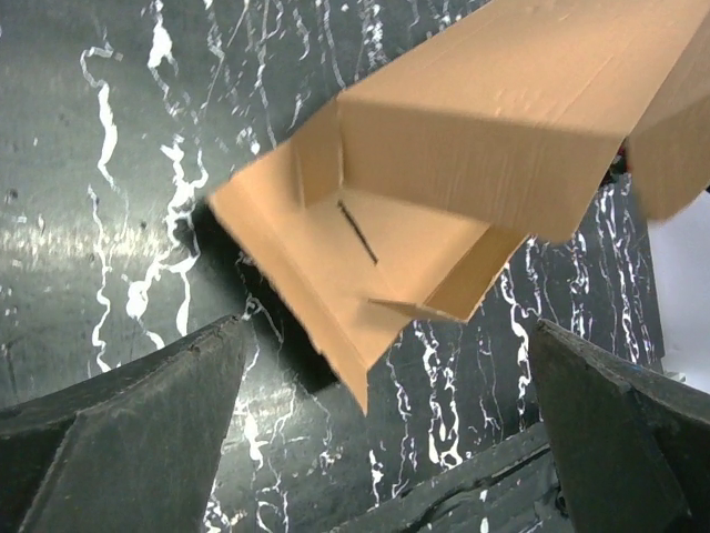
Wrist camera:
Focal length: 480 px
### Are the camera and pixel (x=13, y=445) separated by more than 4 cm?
Yes

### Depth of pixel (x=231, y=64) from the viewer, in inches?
About 13.6 in

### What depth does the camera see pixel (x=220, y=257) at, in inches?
About 12.9 in

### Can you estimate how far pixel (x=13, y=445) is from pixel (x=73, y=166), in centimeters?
About 26.0 cm

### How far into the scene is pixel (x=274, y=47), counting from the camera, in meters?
About 0.368 m

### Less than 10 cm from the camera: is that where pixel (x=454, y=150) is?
No

